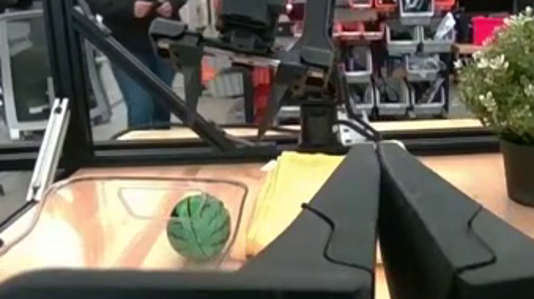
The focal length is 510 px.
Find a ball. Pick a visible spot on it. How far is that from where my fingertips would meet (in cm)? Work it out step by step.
Where the fingertips would meet: at (373, 163), depth ≈ 10.9 cm
Ball: at (200, 216), depth ≈ 47.6 cm
Forward = object depth − fingertip depth = 47.6 − 10.9 = 36.7 cm
Right of the fingertips ≈ -12.5 cm
Down from the fingertips ≈ 11.2 cm
Distance = √(forward² + right² + down²) = √(36.7² + (-12.5)² + 11.2²) = 40.4 cm
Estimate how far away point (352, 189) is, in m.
0.080
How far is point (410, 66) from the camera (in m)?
2.243
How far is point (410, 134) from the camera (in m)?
0.787
